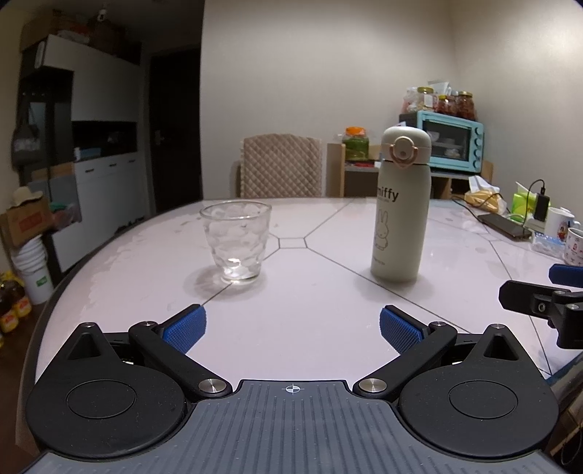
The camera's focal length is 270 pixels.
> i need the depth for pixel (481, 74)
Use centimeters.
108.4cm
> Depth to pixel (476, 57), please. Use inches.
42.5in
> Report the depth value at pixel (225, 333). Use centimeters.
24.9cm
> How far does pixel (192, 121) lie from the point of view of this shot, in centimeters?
271.6cm
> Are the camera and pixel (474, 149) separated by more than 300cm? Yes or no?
No
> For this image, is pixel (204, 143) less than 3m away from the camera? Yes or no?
Yes
